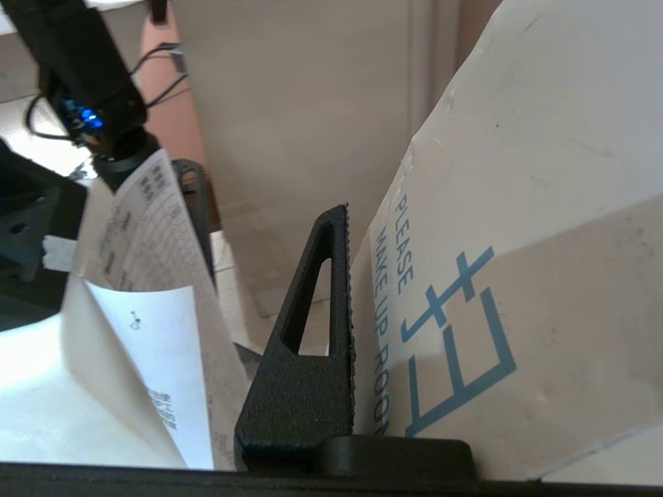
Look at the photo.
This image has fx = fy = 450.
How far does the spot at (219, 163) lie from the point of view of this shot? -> Approximately 0.775m
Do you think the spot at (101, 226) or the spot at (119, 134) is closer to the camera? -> The spot at (101, 226)
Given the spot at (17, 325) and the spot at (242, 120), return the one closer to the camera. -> The spot at (17, 325)
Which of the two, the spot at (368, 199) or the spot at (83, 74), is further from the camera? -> The spot at (368, 199)
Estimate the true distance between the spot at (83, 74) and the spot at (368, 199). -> Approximately 0.623m
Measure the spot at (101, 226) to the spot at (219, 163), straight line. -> Approximately 0.552m
